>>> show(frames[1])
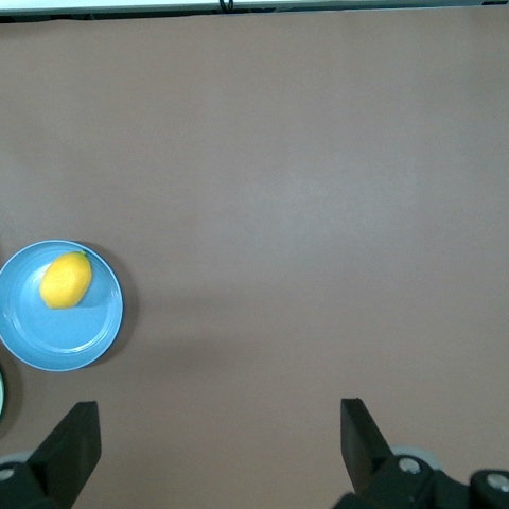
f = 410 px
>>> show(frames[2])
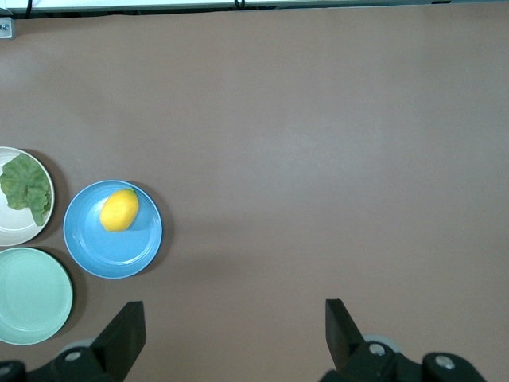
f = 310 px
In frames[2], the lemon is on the left.
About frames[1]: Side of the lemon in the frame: left.
